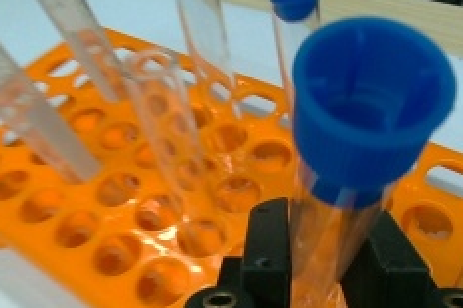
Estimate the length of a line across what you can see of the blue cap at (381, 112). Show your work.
Real span ≈ 1.6 cm
Opposite edges: (295, 112), (448, 112)
Span in the image = 448 − 295 = 153 px
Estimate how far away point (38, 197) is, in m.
0.179
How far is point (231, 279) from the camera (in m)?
0.084
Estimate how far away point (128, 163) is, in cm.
18.3
